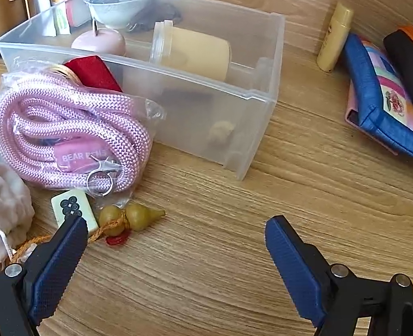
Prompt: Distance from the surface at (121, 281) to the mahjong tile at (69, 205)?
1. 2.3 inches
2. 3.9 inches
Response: 1

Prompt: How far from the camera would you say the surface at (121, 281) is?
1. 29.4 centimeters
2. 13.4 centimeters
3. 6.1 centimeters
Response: 2

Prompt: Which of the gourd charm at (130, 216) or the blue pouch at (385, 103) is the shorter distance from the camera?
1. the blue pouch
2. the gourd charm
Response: 2

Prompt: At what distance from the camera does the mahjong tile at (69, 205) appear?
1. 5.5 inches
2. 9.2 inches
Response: 1

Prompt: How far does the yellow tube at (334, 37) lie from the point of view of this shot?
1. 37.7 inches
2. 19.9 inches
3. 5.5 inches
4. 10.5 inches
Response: 4

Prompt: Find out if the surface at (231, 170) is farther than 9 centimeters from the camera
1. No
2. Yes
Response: 2

